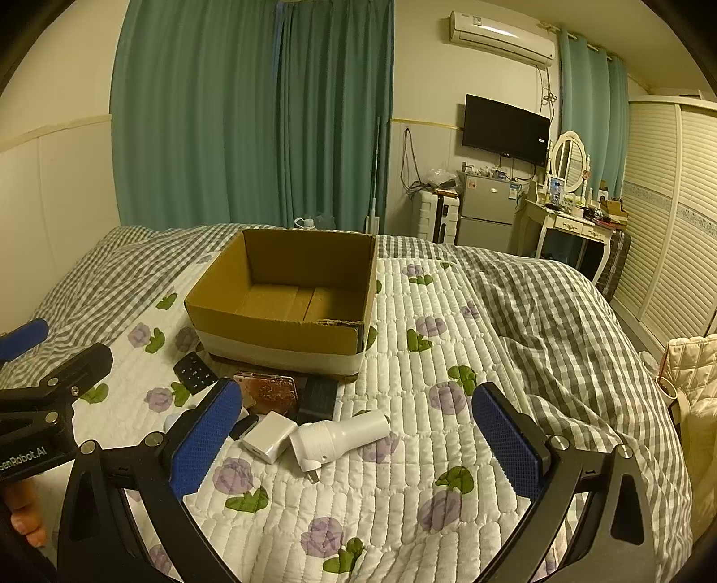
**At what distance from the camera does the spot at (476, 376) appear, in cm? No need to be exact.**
30 centimetres or so.

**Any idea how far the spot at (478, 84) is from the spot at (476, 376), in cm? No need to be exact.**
About 228 centimetres, straight-line.

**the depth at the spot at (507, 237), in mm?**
It's 1747 millimetres away.

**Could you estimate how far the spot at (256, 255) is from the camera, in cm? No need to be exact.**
Close to 44 centimetres.

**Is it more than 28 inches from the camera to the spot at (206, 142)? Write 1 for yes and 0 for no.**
1

